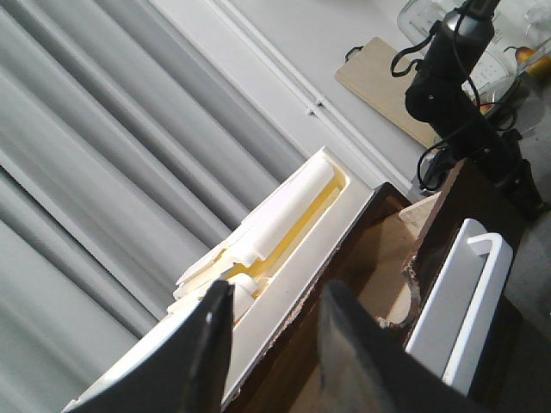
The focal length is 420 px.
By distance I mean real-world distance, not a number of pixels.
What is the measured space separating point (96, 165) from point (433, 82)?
65.8 centimetres

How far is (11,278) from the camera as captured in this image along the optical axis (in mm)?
739

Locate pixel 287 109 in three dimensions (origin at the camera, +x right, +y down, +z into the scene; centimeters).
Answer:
(3.1, -22.1, 117.7)

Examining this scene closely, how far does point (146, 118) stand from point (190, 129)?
0.12m

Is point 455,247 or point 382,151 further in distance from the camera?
point 382,151

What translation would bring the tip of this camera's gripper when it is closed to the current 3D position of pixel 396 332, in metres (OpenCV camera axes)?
(0.075, 0.056, 0.150)

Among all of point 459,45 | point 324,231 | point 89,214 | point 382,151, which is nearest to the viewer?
point 324,231

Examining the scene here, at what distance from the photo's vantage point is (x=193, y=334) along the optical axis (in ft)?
0.27

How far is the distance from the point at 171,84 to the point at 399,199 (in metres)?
0.75

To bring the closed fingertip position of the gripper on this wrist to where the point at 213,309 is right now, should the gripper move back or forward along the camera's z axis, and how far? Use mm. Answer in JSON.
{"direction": "back", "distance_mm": 25}

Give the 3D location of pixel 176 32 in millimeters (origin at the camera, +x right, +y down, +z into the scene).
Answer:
(-263, -418, 1135)

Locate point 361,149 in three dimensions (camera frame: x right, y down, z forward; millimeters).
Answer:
(245, -115, 1221)

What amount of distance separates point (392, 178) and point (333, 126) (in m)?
0.23

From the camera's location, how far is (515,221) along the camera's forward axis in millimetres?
365

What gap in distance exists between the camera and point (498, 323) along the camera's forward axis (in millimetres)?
432

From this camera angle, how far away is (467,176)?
356 mm

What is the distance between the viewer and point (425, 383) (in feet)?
0.23

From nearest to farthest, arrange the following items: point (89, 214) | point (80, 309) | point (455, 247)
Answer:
1. point (455, 247)
2. point (80, 309)
3. point (89, 214)

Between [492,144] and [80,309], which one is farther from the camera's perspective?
[80,309]

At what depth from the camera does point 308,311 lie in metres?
0.35

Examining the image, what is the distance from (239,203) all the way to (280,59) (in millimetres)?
443

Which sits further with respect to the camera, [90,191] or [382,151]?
[382,151]

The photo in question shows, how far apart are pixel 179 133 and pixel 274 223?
70.9 cm

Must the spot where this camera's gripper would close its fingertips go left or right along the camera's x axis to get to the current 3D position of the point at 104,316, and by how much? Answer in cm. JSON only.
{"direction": "left", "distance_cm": 30.5}

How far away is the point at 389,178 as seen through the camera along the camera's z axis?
3.985 feet

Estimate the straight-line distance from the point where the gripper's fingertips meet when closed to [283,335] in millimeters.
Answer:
234

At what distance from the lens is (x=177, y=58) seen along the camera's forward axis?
1.10m
